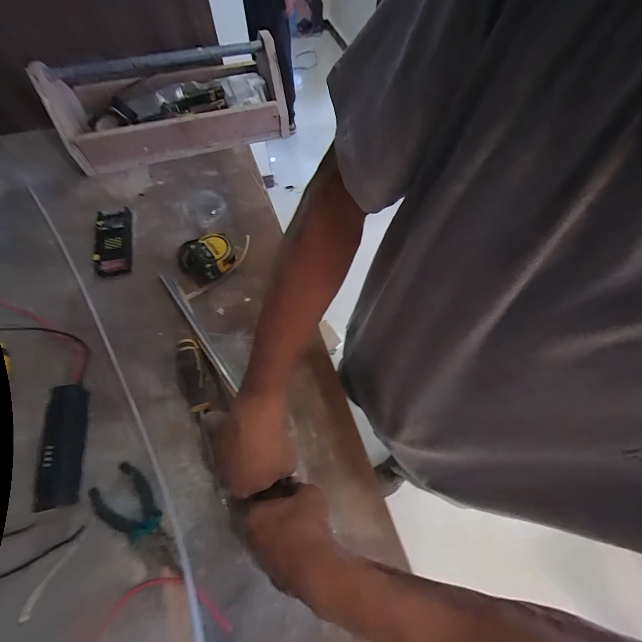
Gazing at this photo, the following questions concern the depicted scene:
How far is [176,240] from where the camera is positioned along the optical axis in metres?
0.539

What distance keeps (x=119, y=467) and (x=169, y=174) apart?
0.564m

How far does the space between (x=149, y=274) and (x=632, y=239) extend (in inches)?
22.85

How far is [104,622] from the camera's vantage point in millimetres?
308

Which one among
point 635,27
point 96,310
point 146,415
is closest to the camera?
point 635,27

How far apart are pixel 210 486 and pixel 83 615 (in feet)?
0.560

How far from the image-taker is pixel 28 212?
54.2 centimetres

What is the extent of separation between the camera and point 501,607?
8.22 inches

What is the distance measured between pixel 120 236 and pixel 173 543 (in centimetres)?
49.3

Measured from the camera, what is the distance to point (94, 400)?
1.320 ft

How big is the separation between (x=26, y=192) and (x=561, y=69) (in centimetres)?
81.4

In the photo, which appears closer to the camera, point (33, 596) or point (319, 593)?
point (319, 593)

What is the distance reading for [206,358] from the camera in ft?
1.408

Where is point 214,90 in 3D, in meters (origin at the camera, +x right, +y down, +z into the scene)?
(-0.227, -0.491, 0.599)

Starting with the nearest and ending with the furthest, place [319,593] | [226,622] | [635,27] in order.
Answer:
[635,27] → [319,593] → [226,622]

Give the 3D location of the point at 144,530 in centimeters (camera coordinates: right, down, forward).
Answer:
(-21.0, 25.0, 33.5)

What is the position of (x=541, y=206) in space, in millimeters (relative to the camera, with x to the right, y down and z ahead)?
(116, -60, 149)

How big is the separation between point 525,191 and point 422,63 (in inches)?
4.25

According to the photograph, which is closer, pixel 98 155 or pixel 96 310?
pixel 96 310

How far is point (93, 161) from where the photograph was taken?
0.574 meters

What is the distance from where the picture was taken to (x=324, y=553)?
0.245 m

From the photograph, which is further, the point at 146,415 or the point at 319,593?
the point at 146,415

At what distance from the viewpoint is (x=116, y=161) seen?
0.585 m
